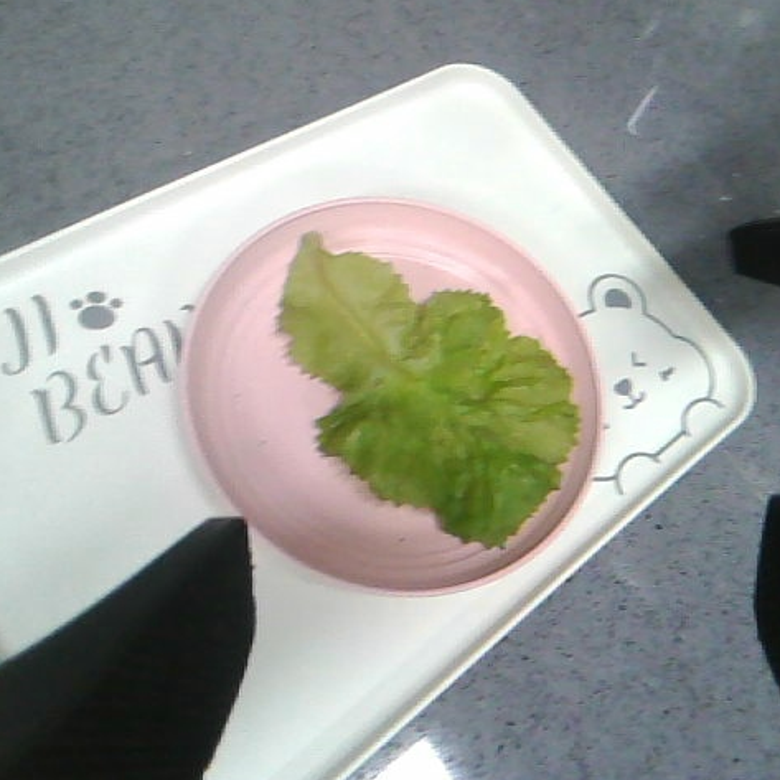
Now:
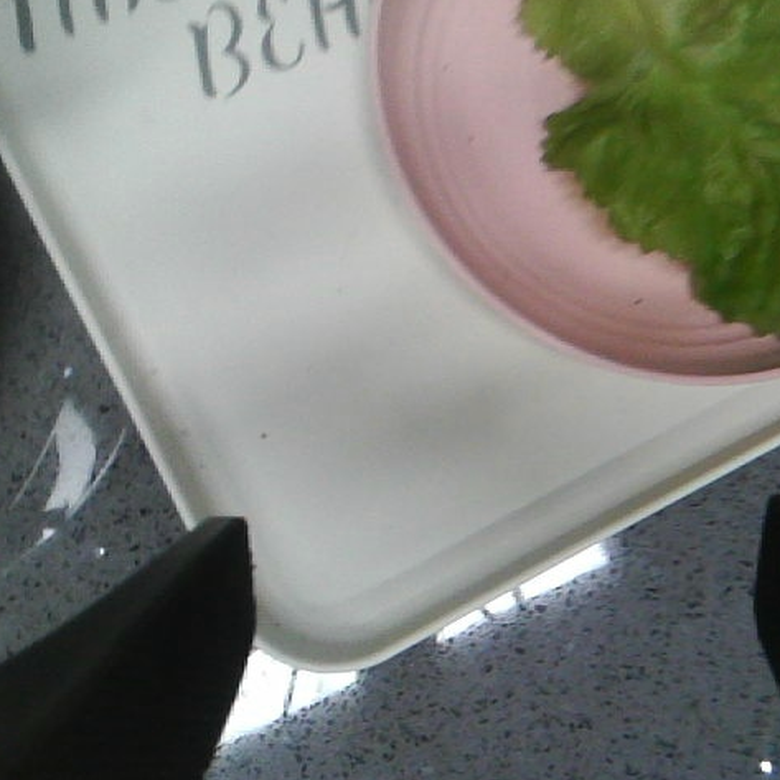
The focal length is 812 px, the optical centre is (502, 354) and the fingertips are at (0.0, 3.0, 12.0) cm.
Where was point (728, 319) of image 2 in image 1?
[465, 540]
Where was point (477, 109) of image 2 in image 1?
[264, 421]
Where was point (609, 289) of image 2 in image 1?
[379, 535]
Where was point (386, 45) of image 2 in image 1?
[193, 384]
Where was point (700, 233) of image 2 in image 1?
[433, 485]
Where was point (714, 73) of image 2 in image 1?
[428, 374]
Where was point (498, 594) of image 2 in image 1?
out of view
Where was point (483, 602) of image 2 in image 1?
out of view
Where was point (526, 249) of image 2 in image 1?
[314, 517]
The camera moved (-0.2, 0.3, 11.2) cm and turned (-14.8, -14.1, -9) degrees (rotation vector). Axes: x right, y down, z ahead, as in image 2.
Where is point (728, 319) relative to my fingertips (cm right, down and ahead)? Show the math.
Match in image 1: (465, 540)
Lens distortion: small
With the camera's turn undone = (465, 540) rotated by (14.8, 14.1, 9) degrees = (654, 336)
Disparity in x = 654 - 728 = -74 px
Pixels from centre = 654 - 502 = 152 px
Depth = (focal length * move right - pixels from centre * move ahead) / disparity = (812 * (-0.2) - 152 * 11.2) / (-74) = (-162.4 - 1702.4) / (-74) = -1864.8 / (-74) = 25.2 cm
Right of the camera = (x - centre x) * depth / focal length = (728 - 502) * 25.2 / 812 = 7.0 cm
Down from the camera = (y - centre y) * depth / focal length = (319 - 354) * 25.2 / 812 = -1.1 cm
Offset = (right, down, depth) - fingertips = (7.0, -1.1, 25.2) - (0.0, 3.0, 12.0) = (7.0, -4.1, 13.2) cm
Between the fingers? no
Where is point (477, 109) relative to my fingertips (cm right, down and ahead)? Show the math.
Match in image 1: (264, 421)
Lens distortion: small
With the camera's turn undone = (264, 421) rotated by (14.8, 14.1, 9) degrees = (478, 189)
Disparity in y = 189 - 109 = 80 px
Pixels from centre = 189 - 354 = -165 px
Depth = (focal length * move down - pixels from centre * move ahead) / disparity = (812 * 0.3 - (-165) * 11.2) / 80 = (243.6 - (-1848)) / 80 = 2091.6 / 80 = 26.1 cm
Right of the camera = (x - centre x) * depth / focal length = (477 - 502) * 26.1 / 812 = -0.8 cm
Down from the camera = (y - centre y) * depth / focal length = (109 - 354) * 26.1 / 812 = -7.9 cm
Offset = (right, down, depth) - fingertips = (-0.8, -7.9, 26.1) - (0.0, 3.0, 12.0) = (-0.8, -10.9, 14.1) cm
Between the fingers? no
